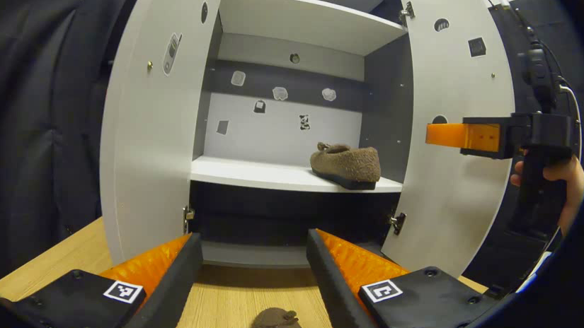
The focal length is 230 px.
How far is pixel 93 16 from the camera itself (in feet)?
1.637

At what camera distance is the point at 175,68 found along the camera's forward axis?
197 mm

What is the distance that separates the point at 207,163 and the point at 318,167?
9.96 inches

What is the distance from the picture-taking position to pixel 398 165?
0.517 meters

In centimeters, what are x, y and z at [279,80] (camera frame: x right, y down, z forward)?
(-3.2, -28.0, 62.6)

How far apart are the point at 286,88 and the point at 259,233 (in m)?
0.485

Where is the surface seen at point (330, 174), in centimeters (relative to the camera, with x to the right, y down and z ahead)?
(8.0, 2.7, 45.9)

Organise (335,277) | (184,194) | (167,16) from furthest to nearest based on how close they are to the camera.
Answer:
(184,194) > (167,16) > (335,277)

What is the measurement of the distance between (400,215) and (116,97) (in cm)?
54.5

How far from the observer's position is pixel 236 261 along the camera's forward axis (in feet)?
1.480

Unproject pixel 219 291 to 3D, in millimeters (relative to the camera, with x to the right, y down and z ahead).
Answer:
(-153, 357, 445)

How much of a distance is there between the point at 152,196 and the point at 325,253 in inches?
6.98

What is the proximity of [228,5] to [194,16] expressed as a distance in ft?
0.935

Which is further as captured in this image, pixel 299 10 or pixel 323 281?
pixel 299 10

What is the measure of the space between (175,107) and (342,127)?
56.0 cm

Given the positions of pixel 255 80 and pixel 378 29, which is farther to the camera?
pixel 255 80

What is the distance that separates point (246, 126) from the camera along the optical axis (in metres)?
0.638

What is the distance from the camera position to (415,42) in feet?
1.316

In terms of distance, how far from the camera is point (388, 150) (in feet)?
1.854

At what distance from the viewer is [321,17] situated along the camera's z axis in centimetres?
43.8

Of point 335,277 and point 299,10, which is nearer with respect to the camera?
point 335,277

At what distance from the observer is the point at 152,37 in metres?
0.125

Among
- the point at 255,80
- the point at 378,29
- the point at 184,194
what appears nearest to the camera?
the point at 184,194
